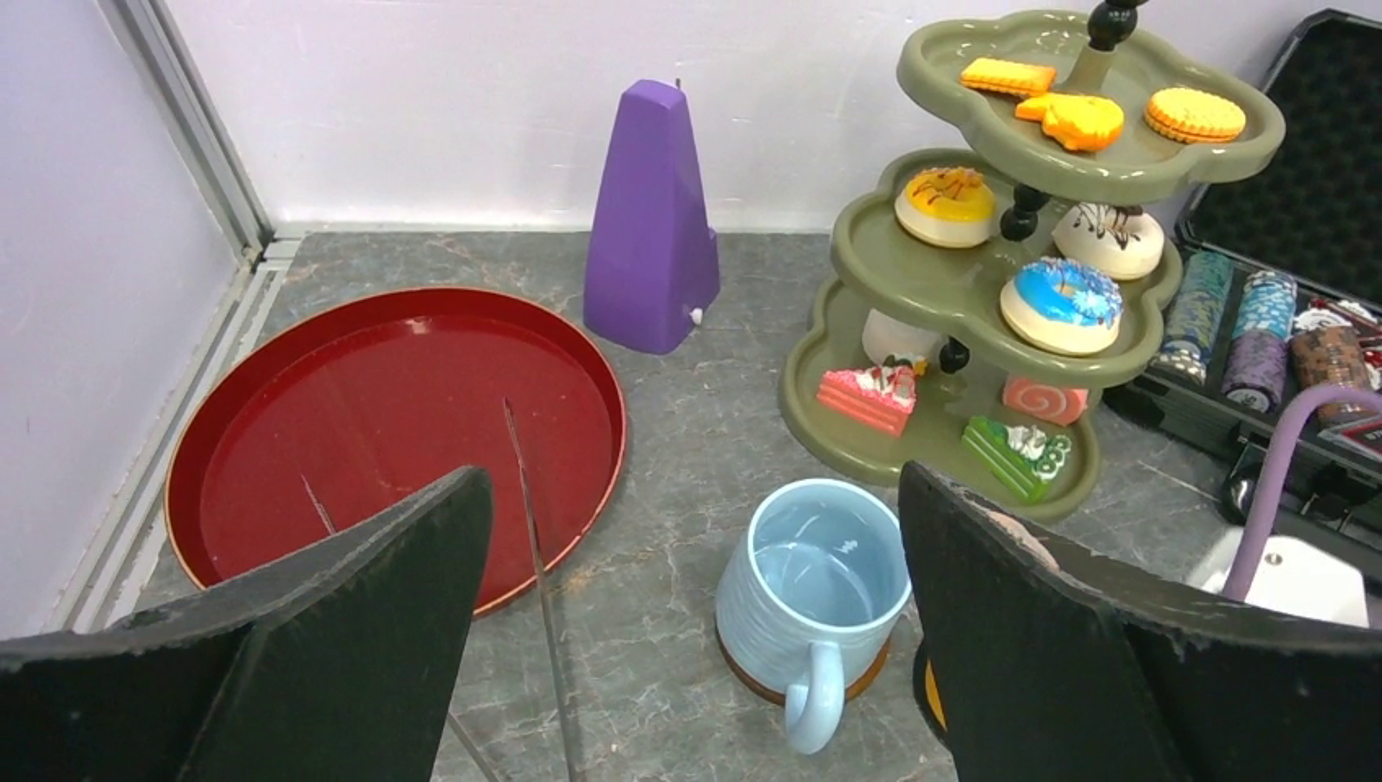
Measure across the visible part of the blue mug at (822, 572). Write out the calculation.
Actual size ≈ 12.6 cm
Opposite edges: (758, 689), (867, 492)
Size in pixels = √((867 - 758)² + (689 - 492)²) = 225 px
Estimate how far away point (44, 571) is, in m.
0.459
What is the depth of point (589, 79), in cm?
61.0
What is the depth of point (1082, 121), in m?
0.353
